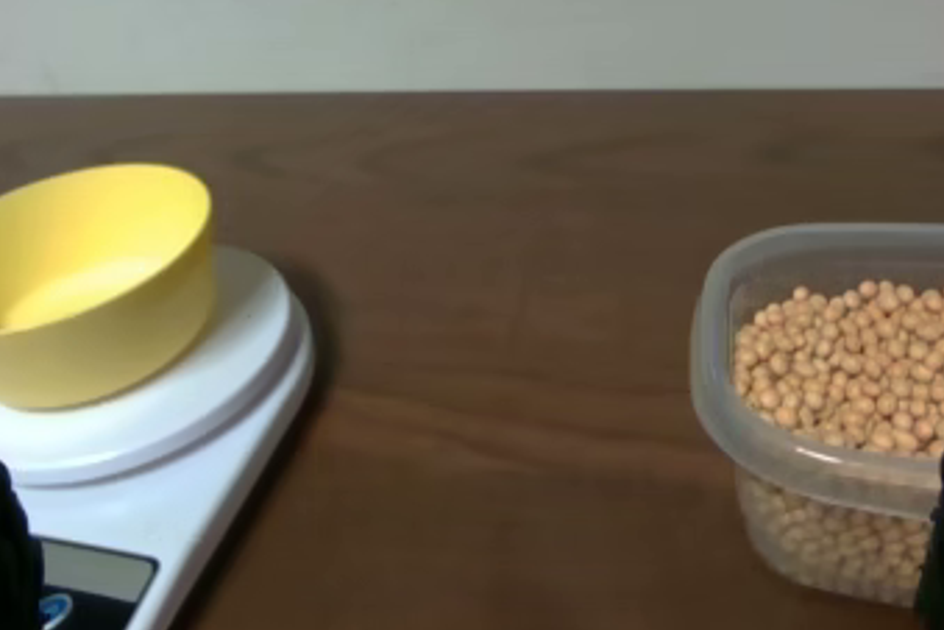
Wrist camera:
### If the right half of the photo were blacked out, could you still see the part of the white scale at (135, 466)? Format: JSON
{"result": "yes"}

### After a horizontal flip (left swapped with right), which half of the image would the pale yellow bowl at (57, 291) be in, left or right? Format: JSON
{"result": "right"}

